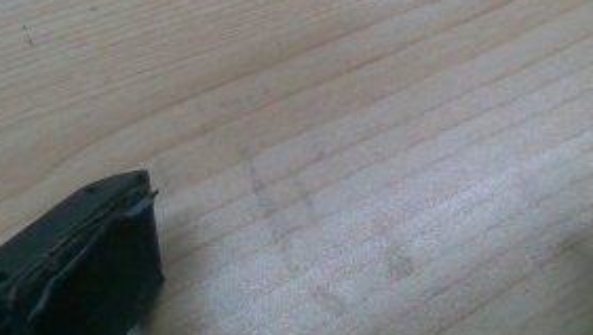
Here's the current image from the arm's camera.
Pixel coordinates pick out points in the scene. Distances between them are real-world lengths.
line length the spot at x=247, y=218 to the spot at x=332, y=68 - 4.5 cm.
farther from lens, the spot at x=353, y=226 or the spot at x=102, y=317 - The spot at x=353, y=226.
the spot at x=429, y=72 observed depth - 11.6 cm.
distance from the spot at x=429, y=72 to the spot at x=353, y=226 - 4.6 cm.
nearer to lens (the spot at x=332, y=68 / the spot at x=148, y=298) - The spot at x=148, y=298.
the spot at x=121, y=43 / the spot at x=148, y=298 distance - 7.2 cm.
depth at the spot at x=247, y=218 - 10.3 cm.
